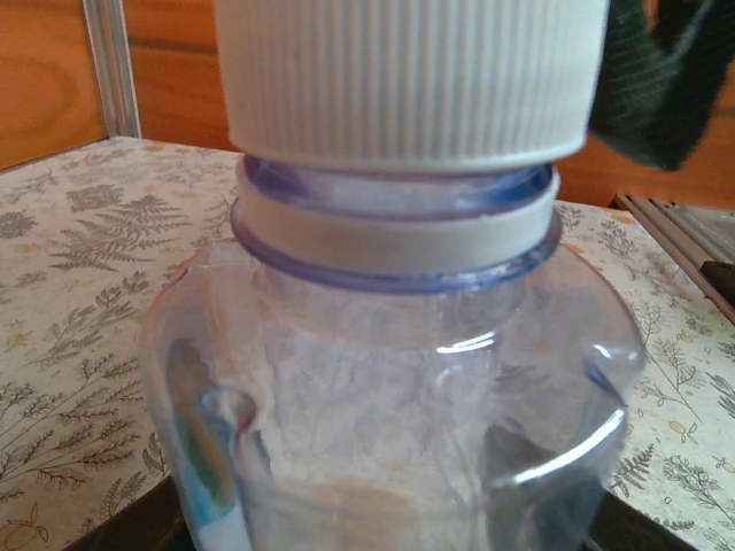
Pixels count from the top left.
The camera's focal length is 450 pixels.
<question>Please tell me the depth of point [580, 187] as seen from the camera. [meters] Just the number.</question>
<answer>0.616</answer>
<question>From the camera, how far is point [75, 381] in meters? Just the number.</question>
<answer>0.234</answer>
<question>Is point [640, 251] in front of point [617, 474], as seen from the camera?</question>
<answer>nope</answer>
